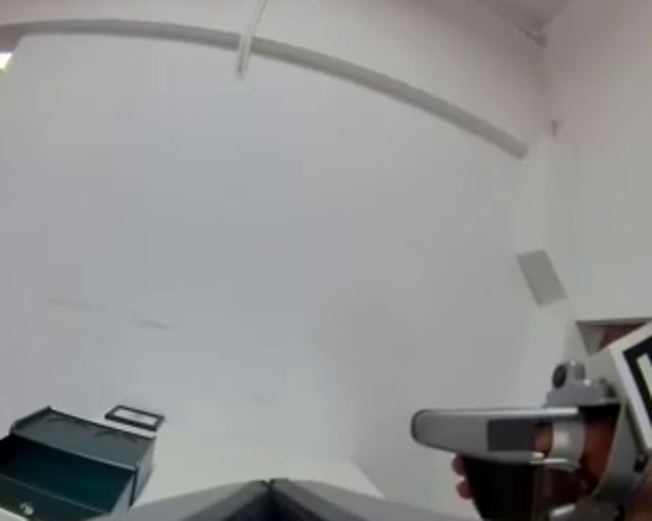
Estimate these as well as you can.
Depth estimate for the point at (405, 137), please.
127.9 cm
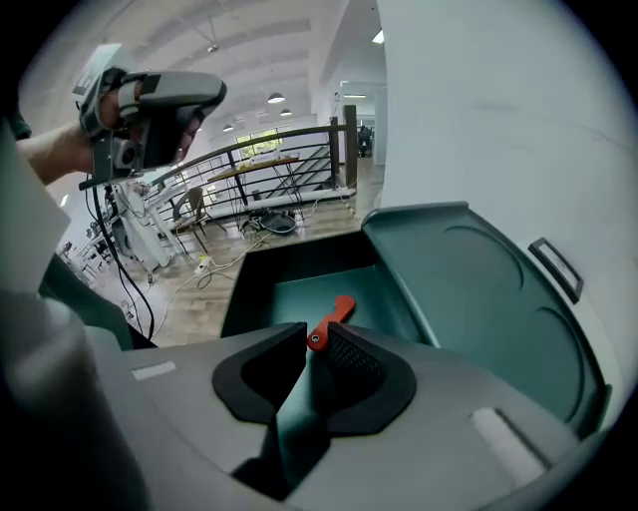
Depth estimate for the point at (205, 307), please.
111.3 cm
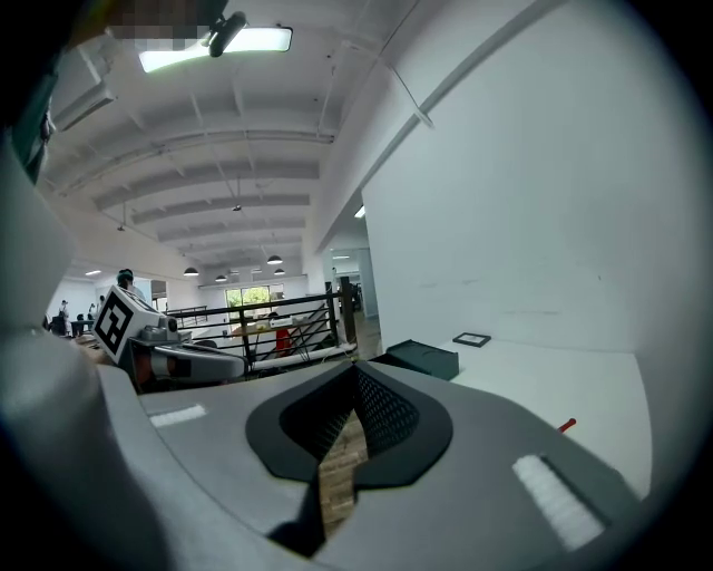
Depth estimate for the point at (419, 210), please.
103.3 cm
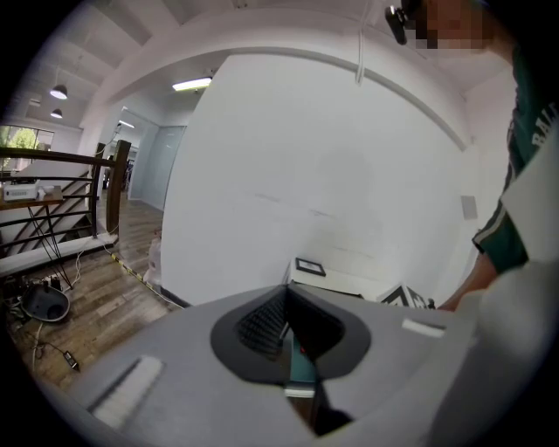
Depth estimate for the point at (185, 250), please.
77.6 cm
